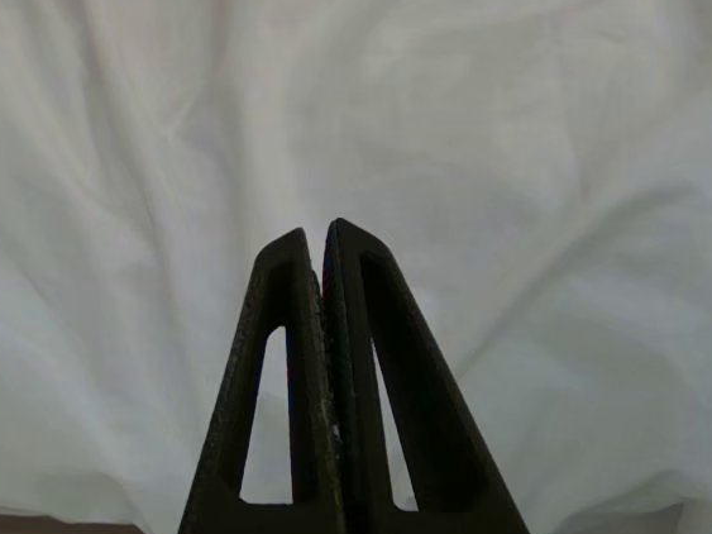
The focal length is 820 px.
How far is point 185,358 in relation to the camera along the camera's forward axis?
0.357 m

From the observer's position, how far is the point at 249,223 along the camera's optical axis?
0.363 m

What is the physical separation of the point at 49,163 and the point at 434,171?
172mm

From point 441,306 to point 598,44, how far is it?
0.144 meters

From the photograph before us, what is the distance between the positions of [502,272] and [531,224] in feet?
0.076

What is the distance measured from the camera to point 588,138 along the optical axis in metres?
0.367

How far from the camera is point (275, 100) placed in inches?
15.22

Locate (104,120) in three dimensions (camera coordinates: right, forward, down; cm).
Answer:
(-11.9, 38.1, -6.9)

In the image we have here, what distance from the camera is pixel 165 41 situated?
15.99 inches

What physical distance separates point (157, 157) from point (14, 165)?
6.6 centimetres

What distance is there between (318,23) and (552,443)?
8.89 inches

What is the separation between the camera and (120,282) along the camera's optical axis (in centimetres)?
35.8

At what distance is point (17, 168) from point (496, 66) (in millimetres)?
224

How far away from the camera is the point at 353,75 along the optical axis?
1.294 feet

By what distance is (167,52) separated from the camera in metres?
0.402

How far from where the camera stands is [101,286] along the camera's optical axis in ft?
1.171

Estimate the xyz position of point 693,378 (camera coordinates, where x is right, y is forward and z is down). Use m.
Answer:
(0.137, 0.358, 0.046)

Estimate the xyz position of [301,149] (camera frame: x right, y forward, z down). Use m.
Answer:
(-0.026, 0.378, -0.053)
